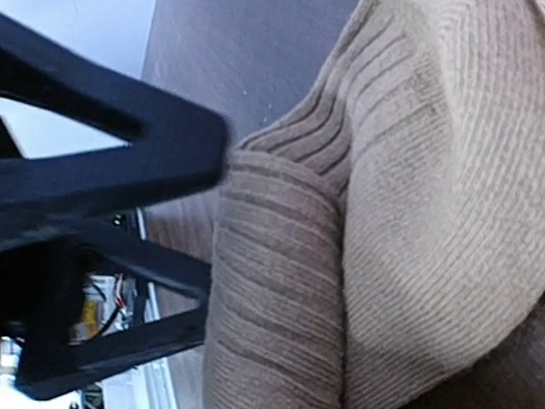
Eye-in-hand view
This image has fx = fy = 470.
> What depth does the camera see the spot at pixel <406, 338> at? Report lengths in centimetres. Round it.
7 cm
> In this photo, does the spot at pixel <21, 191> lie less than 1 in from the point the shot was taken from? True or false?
false
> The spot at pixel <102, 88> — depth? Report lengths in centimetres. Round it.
9 cm
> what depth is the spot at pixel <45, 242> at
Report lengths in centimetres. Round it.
15 cm
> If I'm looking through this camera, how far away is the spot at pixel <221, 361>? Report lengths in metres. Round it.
0.08 m
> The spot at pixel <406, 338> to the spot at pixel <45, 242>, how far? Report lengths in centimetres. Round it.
13 cm
